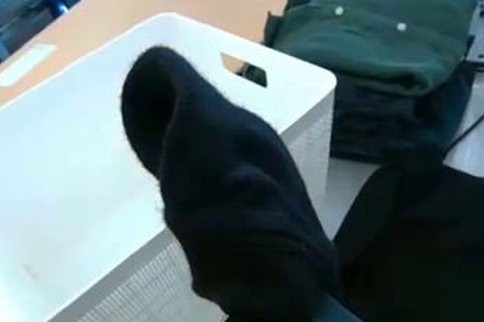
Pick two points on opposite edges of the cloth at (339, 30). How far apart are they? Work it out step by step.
True size ≈ 23.5 cm
Endpoints: (268, 20), (466, 48)
Size in the image = √((466 − 268)² + (48 − 20)²) = 200 px
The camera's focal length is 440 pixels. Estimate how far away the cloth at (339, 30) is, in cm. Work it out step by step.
Depth = focal length × true size / size in the image = 440 × 23.5 / 200 = 51.7 cm
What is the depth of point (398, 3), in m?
0.52
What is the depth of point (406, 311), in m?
0.47
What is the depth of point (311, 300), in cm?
9.1
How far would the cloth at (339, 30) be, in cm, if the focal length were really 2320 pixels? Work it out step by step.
Depth = focal length × true size / size in the image = 2320 × 23.5 / 200 = 272.6 cm
